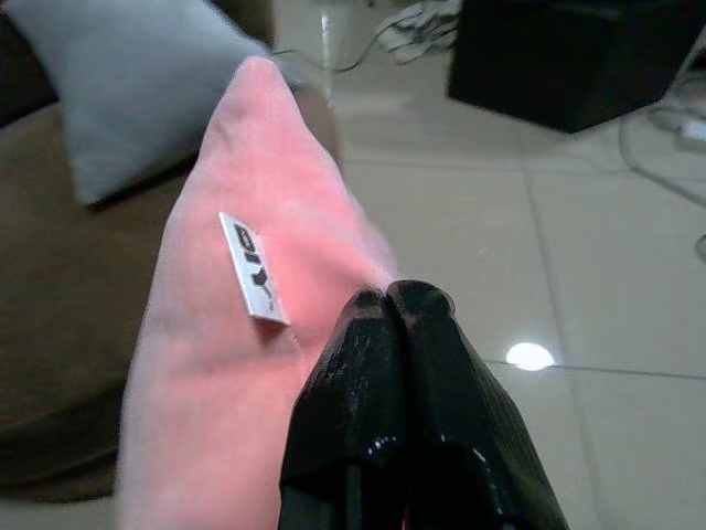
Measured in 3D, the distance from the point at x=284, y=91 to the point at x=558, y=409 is 78.6 cm.
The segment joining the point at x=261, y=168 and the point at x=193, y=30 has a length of 44.5 cm.
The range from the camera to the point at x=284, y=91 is 19.7 cm.
